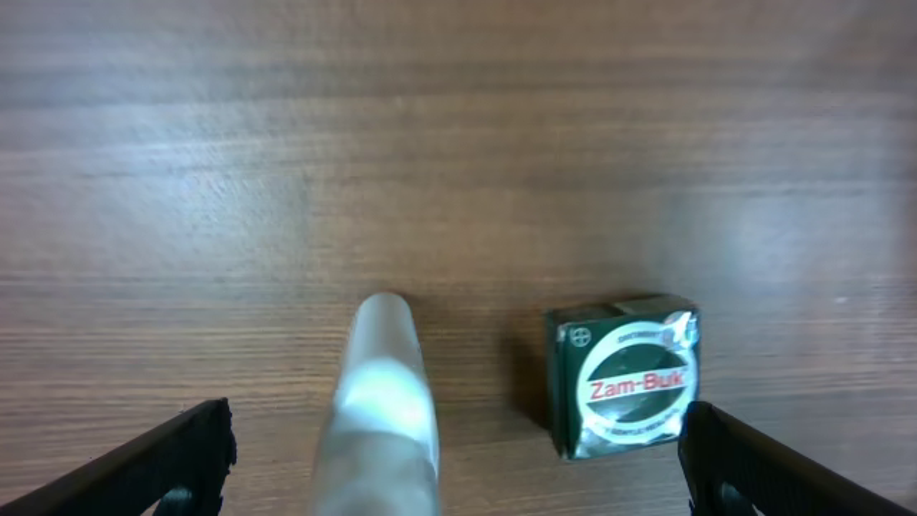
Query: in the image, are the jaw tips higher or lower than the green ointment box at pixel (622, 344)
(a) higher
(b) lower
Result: b
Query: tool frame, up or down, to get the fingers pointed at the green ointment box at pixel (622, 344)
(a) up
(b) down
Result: b
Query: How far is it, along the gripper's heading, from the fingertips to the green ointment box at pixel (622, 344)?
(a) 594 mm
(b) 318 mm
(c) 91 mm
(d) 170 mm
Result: c
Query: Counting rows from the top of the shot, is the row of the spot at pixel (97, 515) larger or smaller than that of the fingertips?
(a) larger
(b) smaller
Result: a
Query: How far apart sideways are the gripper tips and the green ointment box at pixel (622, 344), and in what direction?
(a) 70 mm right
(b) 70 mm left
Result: a
